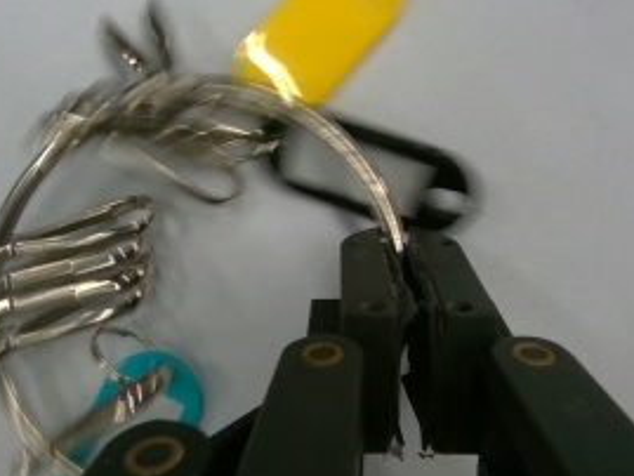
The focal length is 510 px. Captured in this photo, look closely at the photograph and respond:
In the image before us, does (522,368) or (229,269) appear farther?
(229,269)

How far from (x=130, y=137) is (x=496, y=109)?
8.2 cm

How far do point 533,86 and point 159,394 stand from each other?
0.108 m

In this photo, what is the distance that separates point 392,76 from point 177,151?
0.052m

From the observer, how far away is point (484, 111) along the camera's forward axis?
0.116 m

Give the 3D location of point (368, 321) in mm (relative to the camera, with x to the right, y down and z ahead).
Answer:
(7, 12, 71)

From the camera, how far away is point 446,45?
0.393ft

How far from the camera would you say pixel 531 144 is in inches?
4.49

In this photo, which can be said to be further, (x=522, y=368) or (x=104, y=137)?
(x=104, y=137)

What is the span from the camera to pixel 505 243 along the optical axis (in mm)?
111

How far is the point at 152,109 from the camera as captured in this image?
11.0 cm

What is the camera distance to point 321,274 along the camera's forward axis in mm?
114

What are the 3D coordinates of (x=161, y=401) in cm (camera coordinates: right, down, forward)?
(-3.3, 3.5, 11.0)

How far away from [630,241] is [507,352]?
6.3cm

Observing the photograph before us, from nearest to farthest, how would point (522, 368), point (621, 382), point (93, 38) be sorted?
point (522, 368), point (621, 382), point (93, 38)

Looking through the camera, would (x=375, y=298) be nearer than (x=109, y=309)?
Yes

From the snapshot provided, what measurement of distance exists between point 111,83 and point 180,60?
1.7cm

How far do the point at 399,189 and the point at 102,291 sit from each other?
0.064 meters

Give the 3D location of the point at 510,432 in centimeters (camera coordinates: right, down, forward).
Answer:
(2.3, 2.3, 5.9)

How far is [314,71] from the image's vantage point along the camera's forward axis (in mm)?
115

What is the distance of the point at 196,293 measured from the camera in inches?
4.58

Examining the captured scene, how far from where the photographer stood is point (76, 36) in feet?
0.425

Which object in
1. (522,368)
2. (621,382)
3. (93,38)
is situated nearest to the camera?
(522,368)
